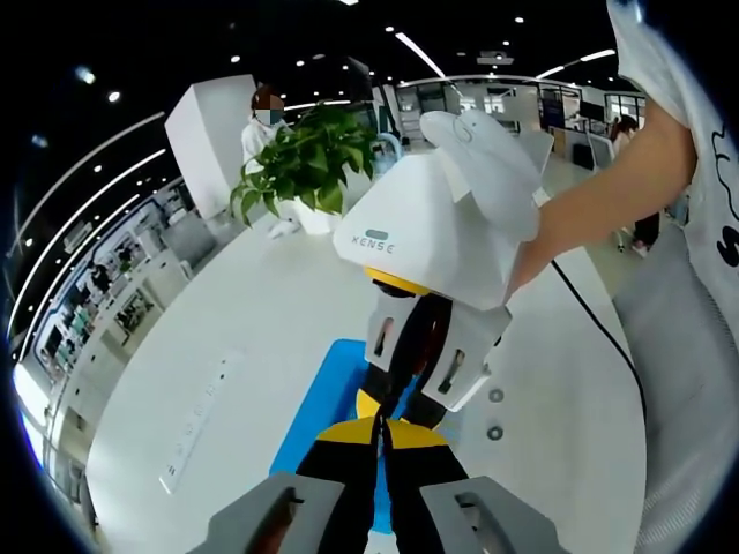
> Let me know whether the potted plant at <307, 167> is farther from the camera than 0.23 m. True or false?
true
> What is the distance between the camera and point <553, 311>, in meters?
That's 0.285 m.
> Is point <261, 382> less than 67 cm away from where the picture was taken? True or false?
true
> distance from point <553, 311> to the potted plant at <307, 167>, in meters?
Roughly 0.535 m in a straight line.
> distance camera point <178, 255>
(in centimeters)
The depth is 143.8 cm.
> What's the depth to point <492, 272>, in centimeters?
9.7 cm or so.
